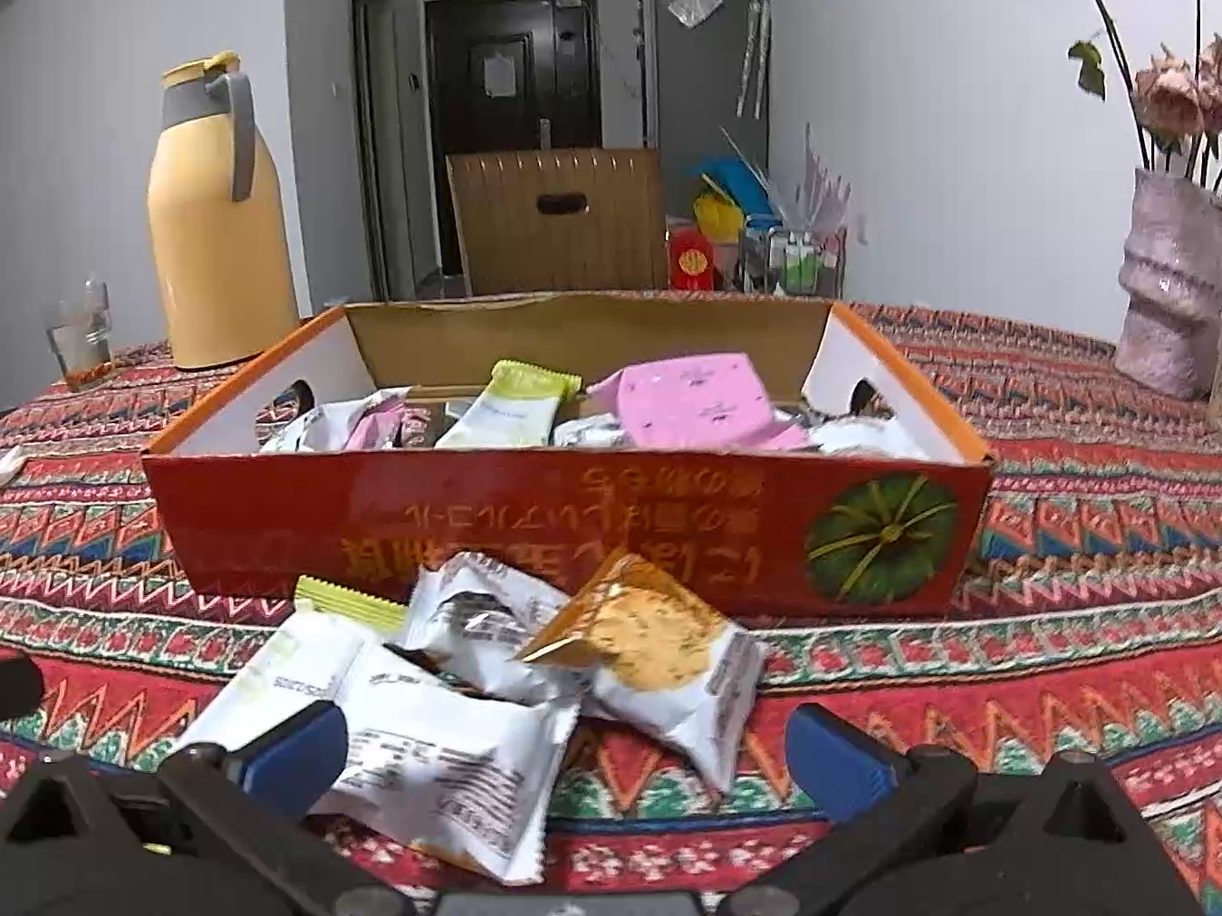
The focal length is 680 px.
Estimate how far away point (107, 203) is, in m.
2.231
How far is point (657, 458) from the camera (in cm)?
20.8
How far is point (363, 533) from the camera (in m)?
0.236
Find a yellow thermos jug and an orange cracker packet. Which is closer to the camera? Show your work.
Yellow thermos jug: at (216, 224), depth ≈ 49.8 cm
Orange cracker packet: at (675, 670), depth ≈ 18.3 cm
Comparison: 18.3 < 49.8
Closer to the camera: orange cracker packet
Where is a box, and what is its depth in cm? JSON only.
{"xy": [801, 535], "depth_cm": 22.0}
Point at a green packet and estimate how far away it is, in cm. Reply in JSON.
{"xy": [383, 616], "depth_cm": 21.9}
